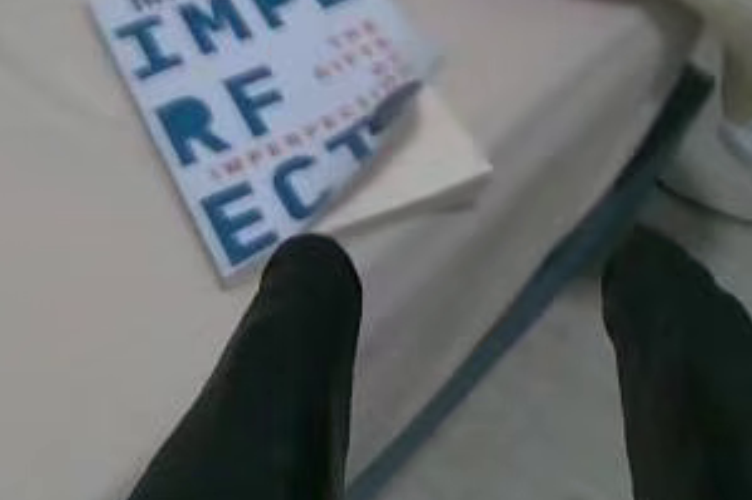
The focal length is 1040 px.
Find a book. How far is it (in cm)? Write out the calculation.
Pixel: (272, 66)
Edge pixels: (159, 150), (413, 28)
Apparent size = √((413 - 159)² + (150 - 28)²) = 282 px
Physical size ≈ 14.5 cm
Distance from the camera = focal length × physical size / apparent size = 1040 × 14.5 / 282 = 53.5 cm
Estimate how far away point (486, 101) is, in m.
0.567
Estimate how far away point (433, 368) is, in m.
0.603
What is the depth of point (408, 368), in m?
0.571
